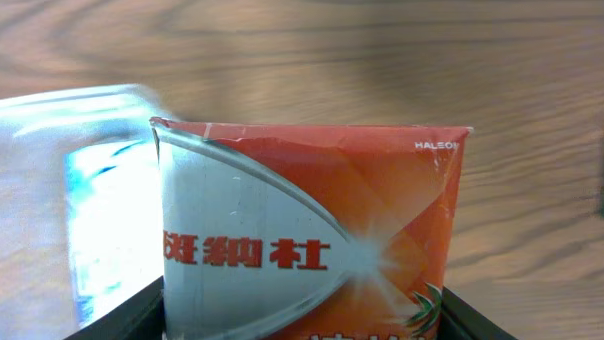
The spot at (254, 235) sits 2.5 inches from the camera.
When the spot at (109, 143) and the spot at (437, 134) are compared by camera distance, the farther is the spot at (109, 143).
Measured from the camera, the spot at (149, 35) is 11.6 inches away.
